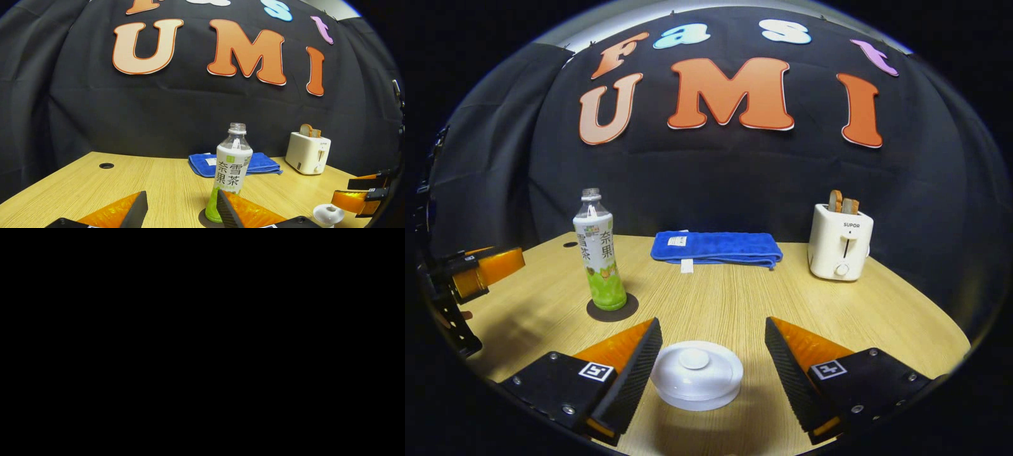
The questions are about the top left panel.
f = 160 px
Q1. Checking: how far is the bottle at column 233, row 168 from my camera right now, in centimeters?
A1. Approximately 19.6 centimeters.

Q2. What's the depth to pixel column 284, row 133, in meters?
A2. Approximately 0.643 meters.

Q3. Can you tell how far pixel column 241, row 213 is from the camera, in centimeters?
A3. Approximately 9.5 centimeters.

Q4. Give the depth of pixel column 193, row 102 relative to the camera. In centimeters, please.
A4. Approximately 54.5 centimeters.

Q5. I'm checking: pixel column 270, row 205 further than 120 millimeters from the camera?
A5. Yep.

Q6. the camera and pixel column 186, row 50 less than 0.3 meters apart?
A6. Nope.

